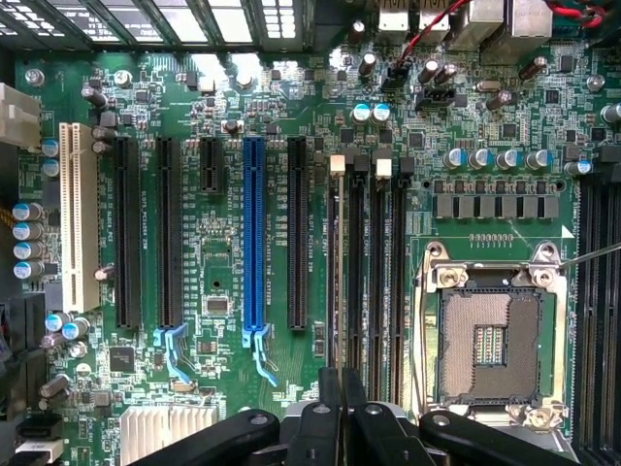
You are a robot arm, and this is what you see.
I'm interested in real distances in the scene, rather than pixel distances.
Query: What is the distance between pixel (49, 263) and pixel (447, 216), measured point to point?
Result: about 19.4 cm
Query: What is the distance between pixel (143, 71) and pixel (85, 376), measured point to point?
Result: about 15.3 cm
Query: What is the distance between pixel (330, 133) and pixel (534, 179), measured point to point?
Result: about 10.3 cm
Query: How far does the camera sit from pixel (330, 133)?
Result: about 18.6 cm
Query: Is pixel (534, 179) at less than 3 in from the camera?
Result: nope
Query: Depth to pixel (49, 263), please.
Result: about 18.5 cm
